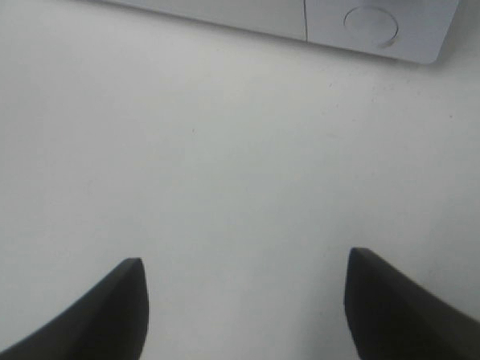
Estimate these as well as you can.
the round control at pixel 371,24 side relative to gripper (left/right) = right
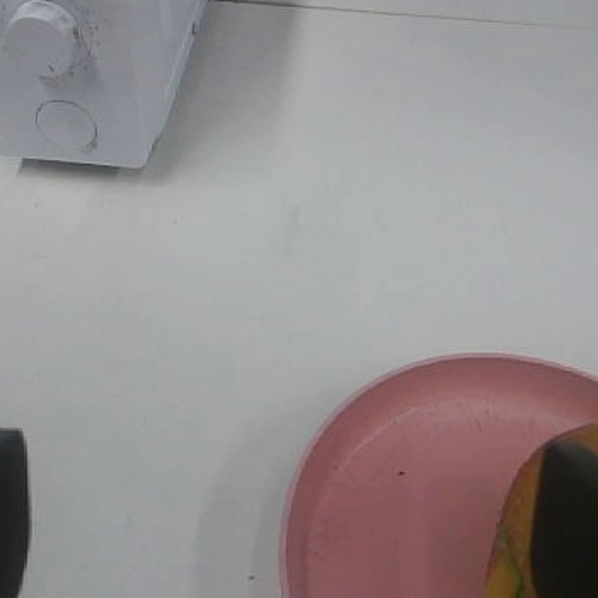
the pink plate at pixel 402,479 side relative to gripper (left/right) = right
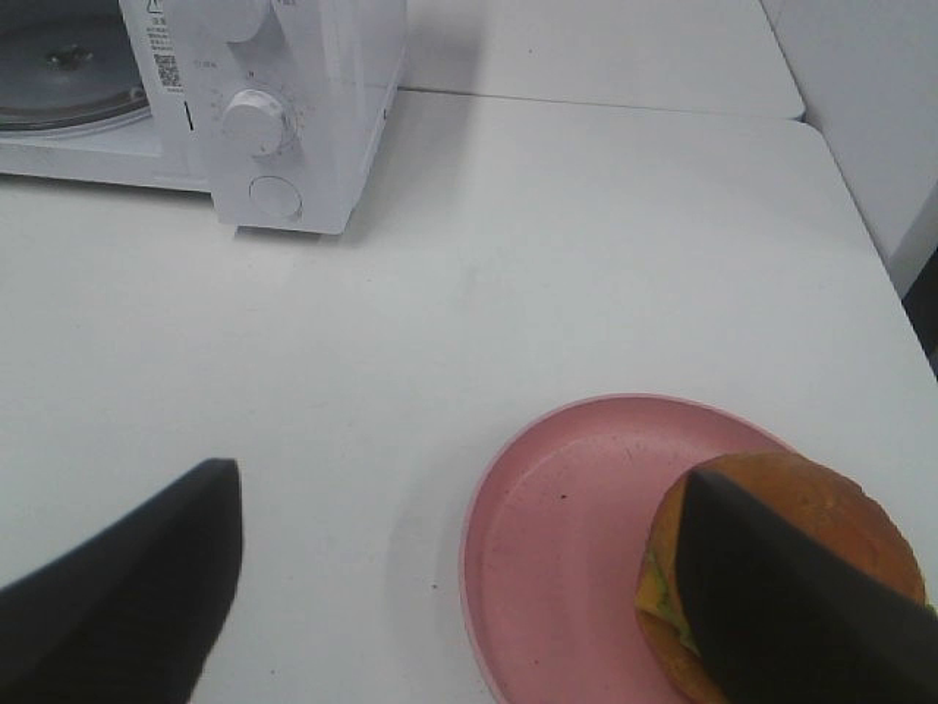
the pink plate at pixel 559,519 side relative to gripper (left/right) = right
